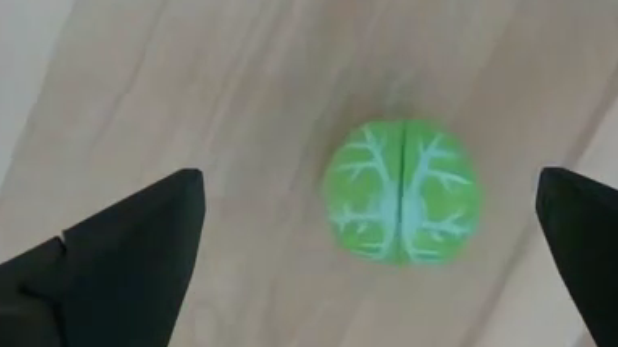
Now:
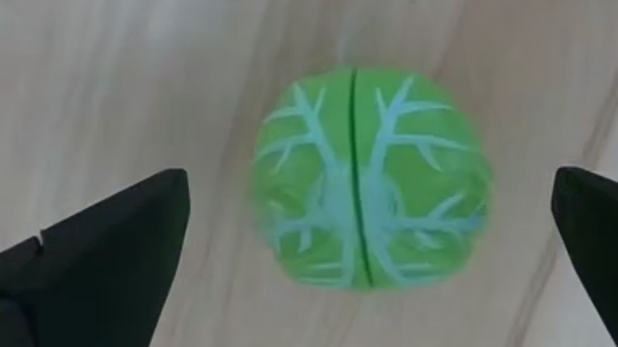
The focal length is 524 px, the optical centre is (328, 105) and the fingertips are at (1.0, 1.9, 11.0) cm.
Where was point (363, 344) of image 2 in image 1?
[385, 298]
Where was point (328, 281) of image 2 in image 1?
[370, 254]
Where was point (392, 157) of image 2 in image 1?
[424, 183]
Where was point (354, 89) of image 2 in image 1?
[405, 135]
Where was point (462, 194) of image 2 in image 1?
[463, 212]
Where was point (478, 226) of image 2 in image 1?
[473, 225]
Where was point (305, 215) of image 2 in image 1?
[365, 212]
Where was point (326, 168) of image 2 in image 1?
[383, 184]
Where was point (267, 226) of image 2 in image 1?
[338, 214]
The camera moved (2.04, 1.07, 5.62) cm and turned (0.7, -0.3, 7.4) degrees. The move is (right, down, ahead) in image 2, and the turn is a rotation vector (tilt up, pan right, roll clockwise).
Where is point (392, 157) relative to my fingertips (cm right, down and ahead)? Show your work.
In image 1: (424, 183)
Lens distortion: small
With the camera's turn undone = (424, 183) rotated by (-0.7, 0.3, -7.4) degrees = (437, 176)
Shift in x = 437 - 392 = 45 px
Pixels from centre = 437 - 328 = 109 px
Depth = (focal length × move right - pixels from centre × move ahead) / shift = (524 × 2.04 - 109 × 5.62) / 45 = (1068.96 - 612.58) / 45 = 456.38 / 45 = 10.1 cm
Right of the camera = (x - centre x) × depth / focal length = (392 - 328) × 10.1 / 524 = 1.2 cm
Down from the camera = (y - centre y) × depth / focal length = (157 - 105) × 10.1 / 524 = 1.0 cm
From the fingertips = (right, down, depth) - fingertips = (1.2, 1.0, 10.1) - (1.0, 1.9, 11.0) = (0.2, -0.9, -0.9) cm
Is that point where the fingertips would close? maybe
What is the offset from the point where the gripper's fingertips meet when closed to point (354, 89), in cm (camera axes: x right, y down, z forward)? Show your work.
In image 1: (405, 135)
Lens distortion: small
With the camera's turn undone = (405, 135) rotated by (-0.7, 0.3, -7.4) degrees = (411, 131)
Shift in x = 411 - 354 = 57 px
Pixels from centre = 411 - 328 = 83 px
Depth = (focal length × move right - pixels from centre × move ahead) / shift = (524 × 2.04 - 83 × 5.62) / 57 = (1068.96 - 466.46) / 57 = 602.5 / 57 = 10.6 cm
Right of the camera = (x - centre x) × depth / focal length = (354 - 328) × 10.6 / 524 = 0.5 cm
Down from the camera = (y - centre y) × depth / focal length = (89 - 105) × 10.6 / 524 = -0.3 cm
From the fingertips = (right, down, depth) - fingertips = (0.5, -0.3, 10.6) - (1.0, 1.9, 11.0) = (-0.5, -2.2, -0.4) cm
Is that point where the fingertips would close? no
